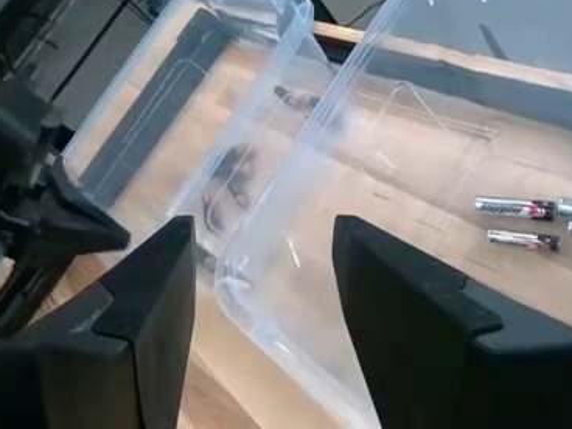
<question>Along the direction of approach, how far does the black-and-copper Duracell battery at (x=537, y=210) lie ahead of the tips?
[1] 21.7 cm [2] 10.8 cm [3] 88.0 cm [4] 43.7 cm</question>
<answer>1</answer>
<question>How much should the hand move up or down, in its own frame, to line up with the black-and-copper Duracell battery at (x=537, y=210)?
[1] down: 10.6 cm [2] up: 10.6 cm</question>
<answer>1</answer>
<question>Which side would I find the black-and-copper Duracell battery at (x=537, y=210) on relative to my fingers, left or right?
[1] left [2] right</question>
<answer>2</answer>
